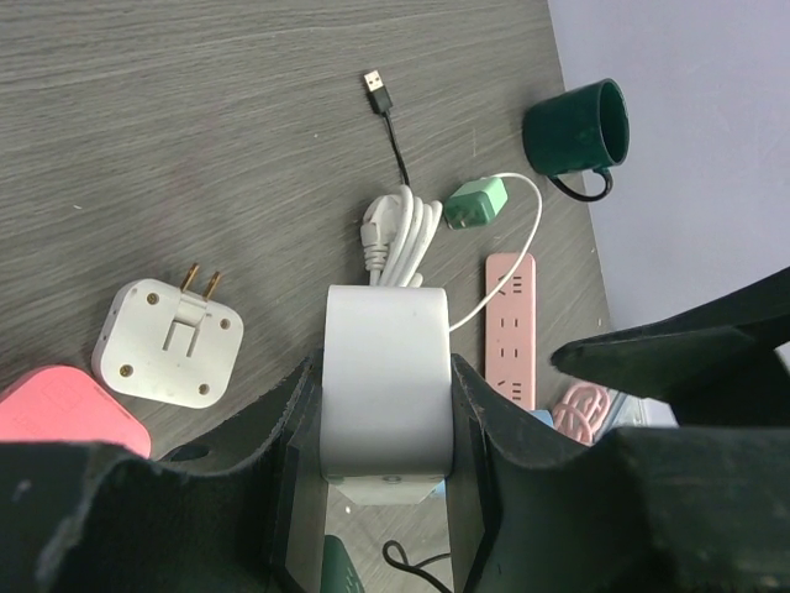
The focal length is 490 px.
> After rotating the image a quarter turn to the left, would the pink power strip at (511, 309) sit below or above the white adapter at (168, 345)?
above
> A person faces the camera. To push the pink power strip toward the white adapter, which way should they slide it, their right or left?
right
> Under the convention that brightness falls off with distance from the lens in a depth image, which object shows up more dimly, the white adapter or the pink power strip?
the pink power strip
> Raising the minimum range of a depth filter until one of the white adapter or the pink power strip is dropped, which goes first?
the white adapter
